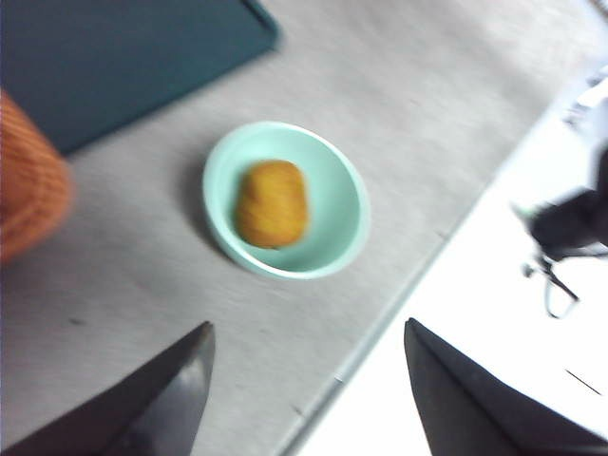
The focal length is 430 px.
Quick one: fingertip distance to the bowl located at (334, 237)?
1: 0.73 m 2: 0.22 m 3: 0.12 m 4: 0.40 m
2: 0.22 m
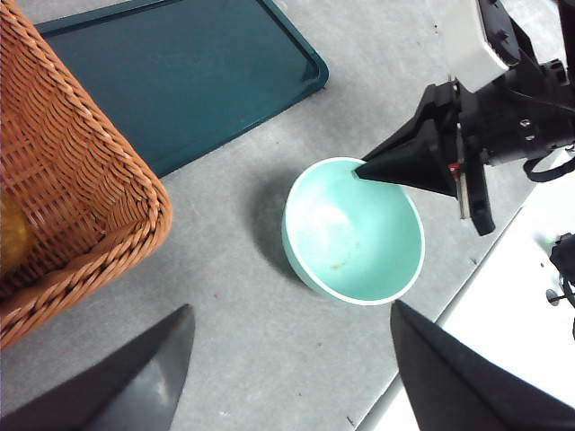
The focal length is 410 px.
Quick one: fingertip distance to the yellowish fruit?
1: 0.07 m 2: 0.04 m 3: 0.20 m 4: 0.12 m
3: 0.20 m
